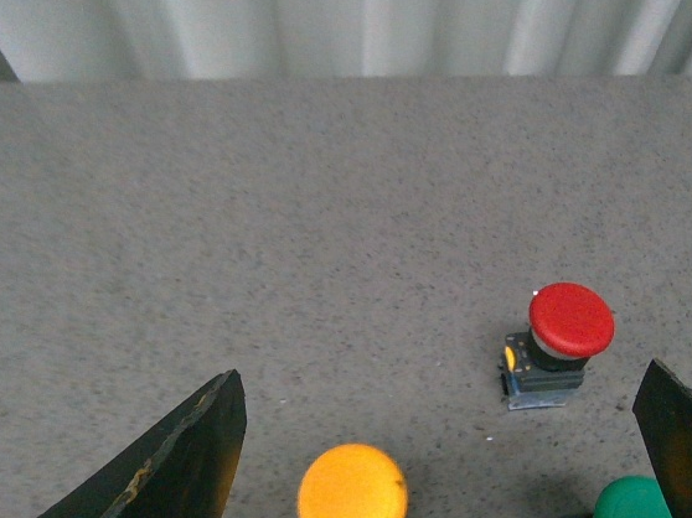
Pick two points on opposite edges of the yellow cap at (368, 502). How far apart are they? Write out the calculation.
True size ≈ 3.8 cm
Edge pixels: (298, 502), (407, 502)
Size in the image = 407 − 298 = 109 px
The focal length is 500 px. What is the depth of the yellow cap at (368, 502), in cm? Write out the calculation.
Distance from the camera = focal length × true size ÷ size in the image = 500 × 3.8 ÷ 109 = 17.4 cm
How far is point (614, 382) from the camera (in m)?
0.285
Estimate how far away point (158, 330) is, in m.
0.300
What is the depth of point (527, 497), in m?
0.244
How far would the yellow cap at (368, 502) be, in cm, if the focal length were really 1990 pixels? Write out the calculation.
Distance from the camera = focal length × true size ÷ size in the image = 1990 × 3.8 ÷ 109 = 69.4 cm
